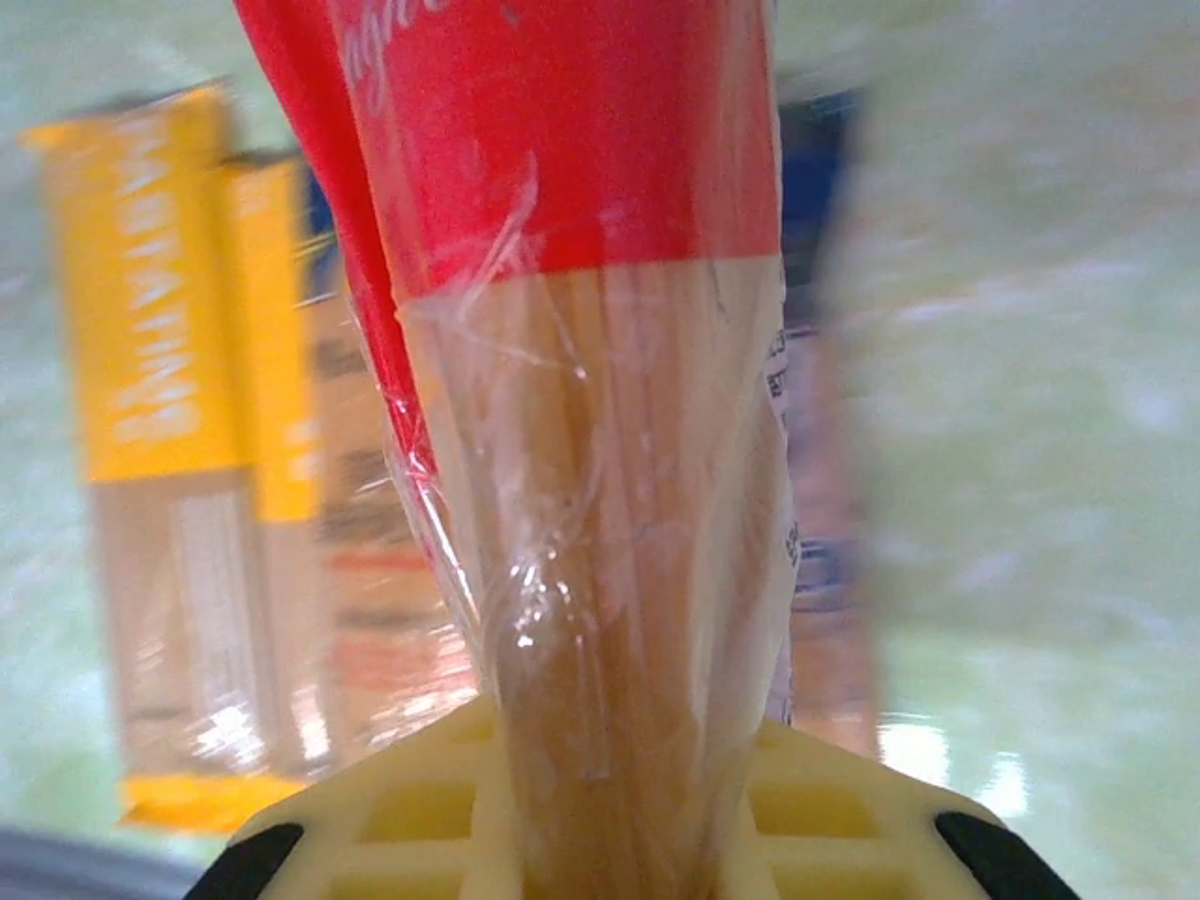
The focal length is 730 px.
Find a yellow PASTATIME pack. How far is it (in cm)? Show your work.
Position in the image: (132, 173)
Edge pixels: (124, 109), (189, 470)
Span in pixels = √((189 − 124)² + (470 − 109)²) = 367 px
Real span ≈ 15.1 cm
Depth = focal length × real span / span in pixels = 730 × 15.1 / 367 = 30.0 cm
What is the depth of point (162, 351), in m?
0.29
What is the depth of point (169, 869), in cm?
34.1
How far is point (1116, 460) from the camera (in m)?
0.23
